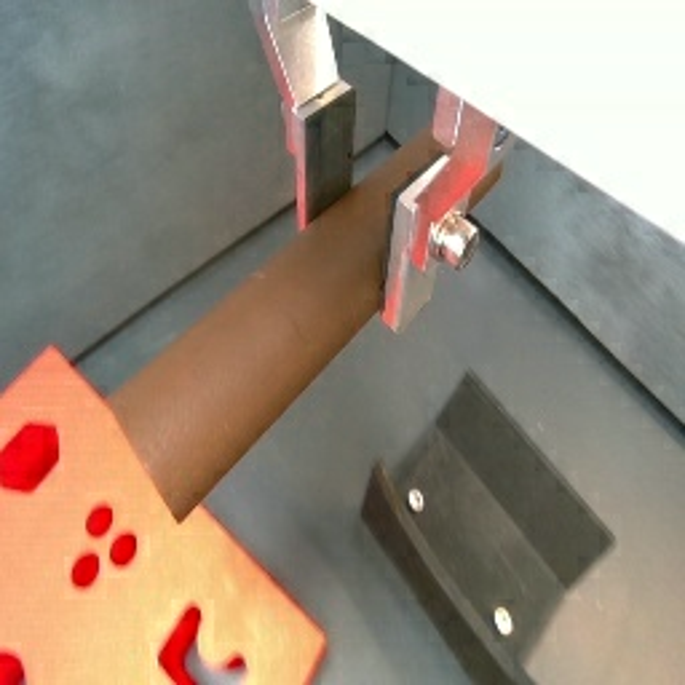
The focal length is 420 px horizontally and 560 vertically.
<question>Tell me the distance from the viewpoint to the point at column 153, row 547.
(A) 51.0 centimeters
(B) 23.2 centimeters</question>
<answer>(B)</answer>
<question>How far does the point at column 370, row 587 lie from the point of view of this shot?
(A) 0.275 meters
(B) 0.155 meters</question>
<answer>(A)</answer>
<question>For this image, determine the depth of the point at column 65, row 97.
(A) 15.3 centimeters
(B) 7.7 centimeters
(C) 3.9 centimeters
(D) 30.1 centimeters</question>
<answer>(D)</answer>
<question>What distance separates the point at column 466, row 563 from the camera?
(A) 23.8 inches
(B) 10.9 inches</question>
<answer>(B)</answer>
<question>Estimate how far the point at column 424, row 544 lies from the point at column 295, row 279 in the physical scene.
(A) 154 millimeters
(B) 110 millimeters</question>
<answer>(A)</answer>
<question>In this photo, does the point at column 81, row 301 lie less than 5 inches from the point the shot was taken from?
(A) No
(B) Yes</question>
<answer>(A)</answer>
